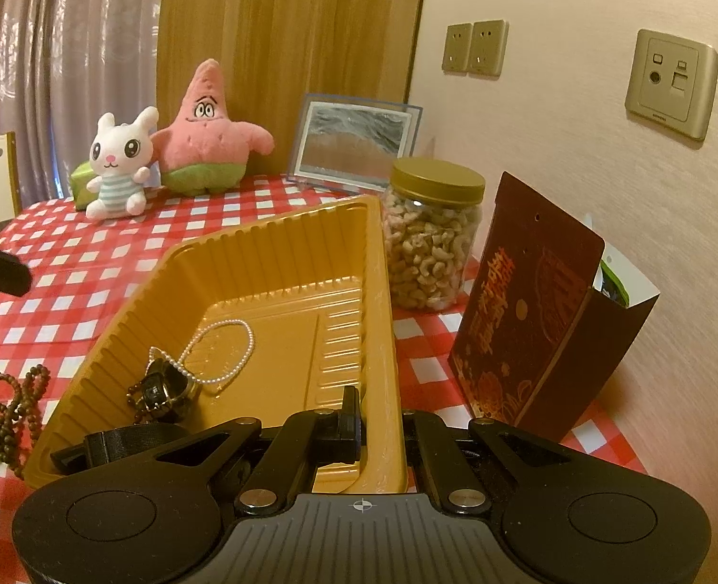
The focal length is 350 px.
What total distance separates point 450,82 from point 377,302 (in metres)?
0.513

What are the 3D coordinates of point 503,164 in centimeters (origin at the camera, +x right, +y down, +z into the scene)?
(18.4, -16.4, 41.0)

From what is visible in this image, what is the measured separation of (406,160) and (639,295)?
25.0cm

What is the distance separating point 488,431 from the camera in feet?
0.254

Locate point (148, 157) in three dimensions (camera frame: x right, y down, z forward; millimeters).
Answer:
(-337, -220, 471)

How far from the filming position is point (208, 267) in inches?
12.56

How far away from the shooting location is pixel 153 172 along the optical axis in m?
0.528

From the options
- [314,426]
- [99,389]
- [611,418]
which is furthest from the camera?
[611,418]

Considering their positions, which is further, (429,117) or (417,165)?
(429,117)

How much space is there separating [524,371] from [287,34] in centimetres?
66.7

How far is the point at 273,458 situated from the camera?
6.8 centimetres

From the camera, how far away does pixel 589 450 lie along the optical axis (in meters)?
0.224

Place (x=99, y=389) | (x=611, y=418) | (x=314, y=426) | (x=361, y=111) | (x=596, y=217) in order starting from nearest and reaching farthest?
(x=314, y=426) → (x=99, y=389) → (x=611, y=418) → (x=596, y=217) → (x=361, y=111)

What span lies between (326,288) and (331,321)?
6.0 cm

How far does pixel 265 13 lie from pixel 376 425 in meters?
0.701

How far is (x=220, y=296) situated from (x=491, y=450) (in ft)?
1.015

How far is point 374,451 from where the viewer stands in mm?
91

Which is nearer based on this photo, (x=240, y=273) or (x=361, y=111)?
(x=240, y=273)

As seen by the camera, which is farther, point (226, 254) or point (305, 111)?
point (305, 111)

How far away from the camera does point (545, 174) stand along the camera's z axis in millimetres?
337

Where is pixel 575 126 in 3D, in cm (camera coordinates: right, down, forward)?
(21.5, -16.9, 28.1)

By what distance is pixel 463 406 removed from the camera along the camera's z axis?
26.1cm

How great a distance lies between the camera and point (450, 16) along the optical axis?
45.8 centimetres
